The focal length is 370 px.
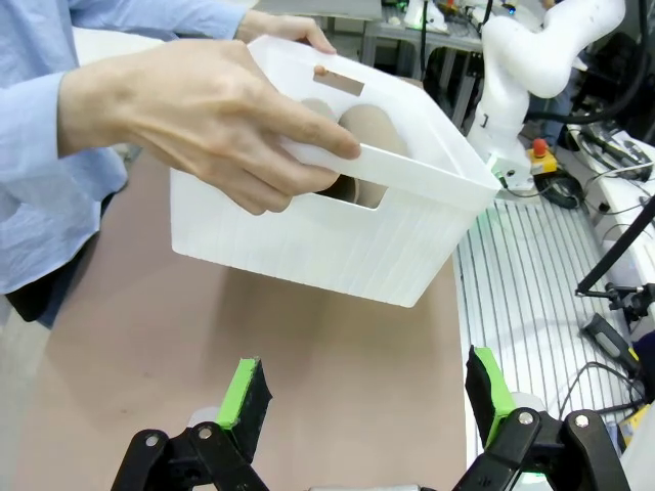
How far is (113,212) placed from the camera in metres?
0.58

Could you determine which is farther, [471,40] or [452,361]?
[471,40]

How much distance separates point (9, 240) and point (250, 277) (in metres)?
0.36

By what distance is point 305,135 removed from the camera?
19.4 cm

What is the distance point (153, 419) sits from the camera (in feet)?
1.28

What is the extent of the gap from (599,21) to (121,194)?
986 millimetres

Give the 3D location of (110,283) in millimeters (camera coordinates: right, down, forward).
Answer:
(-334, 48, 498)

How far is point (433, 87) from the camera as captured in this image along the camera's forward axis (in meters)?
2.29

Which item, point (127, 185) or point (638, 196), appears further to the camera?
point (638, 196)

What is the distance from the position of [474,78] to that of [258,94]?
78.10 inches

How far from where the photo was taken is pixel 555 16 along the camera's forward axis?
518mm

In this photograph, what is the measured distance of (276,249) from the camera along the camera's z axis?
0.996 feet

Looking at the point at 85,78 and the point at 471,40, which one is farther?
the point at 471,40

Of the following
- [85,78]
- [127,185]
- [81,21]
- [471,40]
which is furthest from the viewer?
[471,40]

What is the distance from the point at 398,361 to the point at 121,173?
58.1cm

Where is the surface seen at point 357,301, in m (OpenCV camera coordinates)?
(0.041, 0.068, 0.510)

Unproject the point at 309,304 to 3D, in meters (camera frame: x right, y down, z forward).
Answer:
(-0.025, 0.071, 0.502)

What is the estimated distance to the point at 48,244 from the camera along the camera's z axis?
1.412ft

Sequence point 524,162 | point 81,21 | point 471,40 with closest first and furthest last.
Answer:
point 81,21 → point 524,162 → point 471,40

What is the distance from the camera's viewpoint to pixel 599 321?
1.991ft

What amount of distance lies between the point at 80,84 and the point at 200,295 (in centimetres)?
37.3

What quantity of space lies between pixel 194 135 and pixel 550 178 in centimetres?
102.4

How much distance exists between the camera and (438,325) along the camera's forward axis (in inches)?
19.40
